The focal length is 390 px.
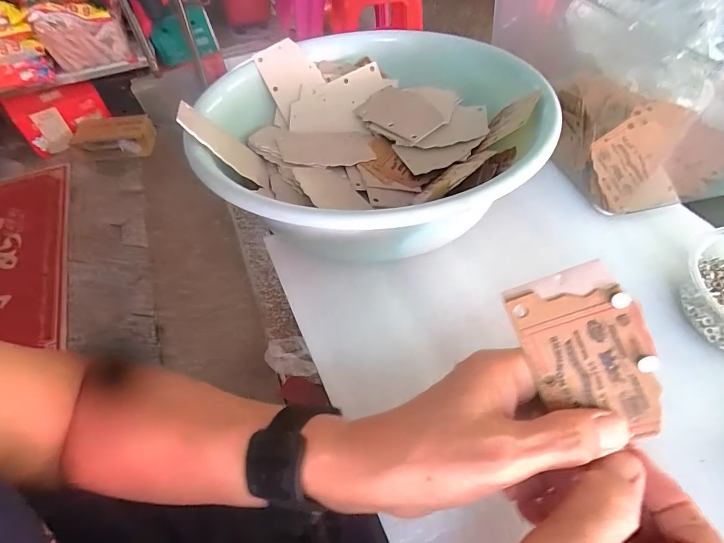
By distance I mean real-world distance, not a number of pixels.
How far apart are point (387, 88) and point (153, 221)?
4.304ft

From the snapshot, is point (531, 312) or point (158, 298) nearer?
point (531, 312)

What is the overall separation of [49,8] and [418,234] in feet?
6.337

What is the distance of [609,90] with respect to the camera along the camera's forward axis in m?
0.397

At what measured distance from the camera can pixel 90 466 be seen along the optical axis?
231 millimetres

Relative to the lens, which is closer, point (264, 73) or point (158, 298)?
point (264, 73)

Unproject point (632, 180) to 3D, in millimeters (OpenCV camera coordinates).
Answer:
(247, -84, 360)

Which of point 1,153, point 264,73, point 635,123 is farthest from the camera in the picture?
point 1,153

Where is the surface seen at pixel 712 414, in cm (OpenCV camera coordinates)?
(23.2, 9.5, 26.0)

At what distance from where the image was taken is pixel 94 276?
132.2 cm

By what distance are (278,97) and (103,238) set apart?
1.310 m

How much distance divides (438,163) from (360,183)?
7.6 centimetres

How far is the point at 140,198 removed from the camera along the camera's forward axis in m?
1.531

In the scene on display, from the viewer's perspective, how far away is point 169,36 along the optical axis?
1.696 metres

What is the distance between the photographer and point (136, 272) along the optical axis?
4.326 feet

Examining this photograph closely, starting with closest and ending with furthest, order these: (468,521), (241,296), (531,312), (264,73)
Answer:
(531,312), (468,521), (264,73), (241,296)

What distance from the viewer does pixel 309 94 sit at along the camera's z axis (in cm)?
40.9

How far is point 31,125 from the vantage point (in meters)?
1.683

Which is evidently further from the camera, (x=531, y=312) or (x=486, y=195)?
(x=486, y=195)

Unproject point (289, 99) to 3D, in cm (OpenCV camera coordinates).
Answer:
(-7.7, -18.2, 41.4)

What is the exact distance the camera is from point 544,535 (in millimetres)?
155

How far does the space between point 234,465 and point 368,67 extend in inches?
14.97

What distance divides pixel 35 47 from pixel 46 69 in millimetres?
95
